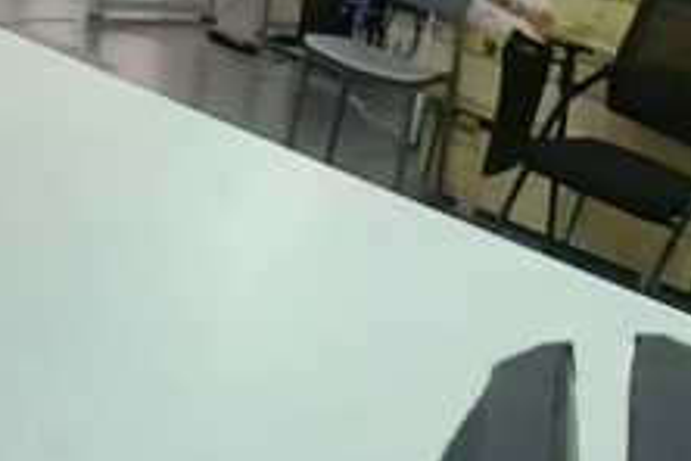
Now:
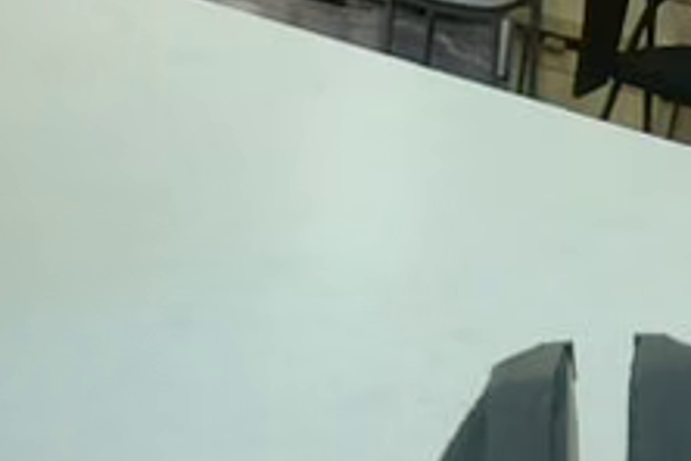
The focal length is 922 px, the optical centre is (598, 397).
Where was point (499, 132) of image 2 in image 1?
[401, 242]
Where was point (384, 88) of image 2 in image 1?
[288, 185]
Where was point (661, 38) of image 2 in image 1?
[571, 130]
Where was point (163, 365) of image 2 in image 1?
out of view
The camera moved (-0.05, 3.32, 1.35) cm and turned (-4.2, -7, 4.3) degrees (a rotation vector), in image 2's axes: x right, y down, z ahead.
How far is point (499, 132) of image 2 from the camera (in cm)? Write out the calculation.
Same point in image 1: (401, 242)
Lens distortion: small
Without the rotation = (401, 242) rotated by (4.2, 7, -4.3) degrees = (501, 186)
Shift in y = 186 - 132 = 54 px
Pixels from centre = 186 - 397 = -211 px
Depth = (focal length · move down - pixels from centre · move ahead) / shift = (922 · 3.32 - (-211) · 1.35) / 54 = (3061.04 - (-284.85)) / 54 = 3345.89 / 54 = 62.0 cm
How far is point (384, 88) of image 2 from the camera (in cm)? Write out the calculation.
Same point in image 1: (288, 185)
Lens distortion: small
Without the rotation = (288, 185) rotated by (4.2, 7, -4.3) degrees = (387, 141)
Shift in y = 141 - 88 = 53 px
Pixels from centre = 141 - 397 = -256 px
Depth = (focal length · move down - pixels from centre · move ahead) / shift = (922 · 3.32 - (-256) · 1.35) / 53 = (3061.04 - (-345.6)) / 53 = 3406.64 / 53 = 64.3 cm
